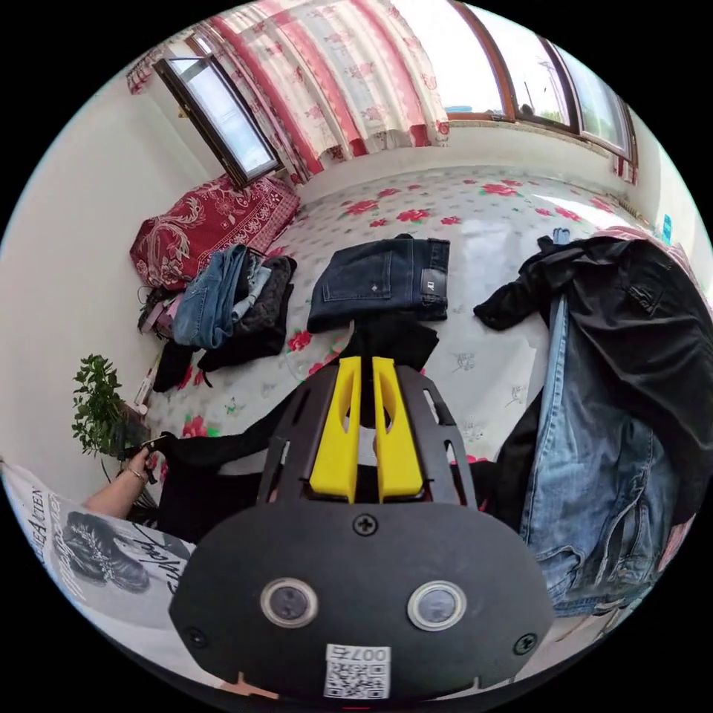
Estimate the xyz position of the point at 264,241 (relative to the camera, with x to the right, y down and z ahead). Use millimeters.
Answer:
(-598, -785, 1111)

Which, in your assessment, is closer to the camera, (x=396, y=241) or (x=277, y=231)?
(x=396, y=241)

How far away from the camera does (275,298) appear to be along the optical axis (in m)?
0.649

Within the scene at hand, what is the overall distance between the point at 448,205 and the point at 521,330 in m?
0.750

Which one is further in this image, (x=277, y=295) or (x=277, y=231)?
(x=277, y=231)

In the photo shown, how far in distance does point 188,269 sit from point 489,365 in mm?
1220

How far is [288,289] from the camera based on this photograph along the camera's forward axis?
728 mm

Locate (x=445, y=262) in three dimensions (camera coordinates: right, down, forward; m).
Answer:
(0.225, -0.261, 0.469)

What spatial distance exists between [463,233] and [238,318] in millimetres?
795

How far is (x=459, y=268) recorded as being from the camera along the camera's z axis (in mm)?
519

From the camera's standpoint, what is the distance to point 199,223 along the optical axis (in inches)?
29.76

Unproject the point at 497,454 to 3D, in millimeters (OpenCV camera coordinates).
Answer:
(236, 151, 284)

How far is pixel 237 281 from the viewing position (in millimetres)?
530

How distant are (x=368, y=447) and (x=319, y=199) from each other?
1.708 m

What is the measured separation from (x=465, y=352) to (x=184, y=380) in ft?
3.494

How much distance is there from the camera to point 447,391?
1.221 feet

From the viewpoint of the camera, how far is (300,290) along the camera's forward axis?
723 millimetres

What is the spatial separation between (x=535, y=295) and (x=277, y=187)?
5.542 ft

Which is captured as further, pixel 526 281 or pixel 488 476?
pixel 526 281

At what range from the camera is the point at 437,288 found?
440 millimetres

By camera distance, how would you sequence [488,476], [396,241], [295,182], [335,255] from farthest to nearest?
[295,182] → [335,255] → [396,241] → [488,476]

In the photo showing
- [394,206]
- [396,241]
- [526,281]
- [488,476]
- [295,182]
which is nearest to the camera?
[488,476]

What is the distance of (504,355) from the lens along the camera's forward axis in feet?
1.186
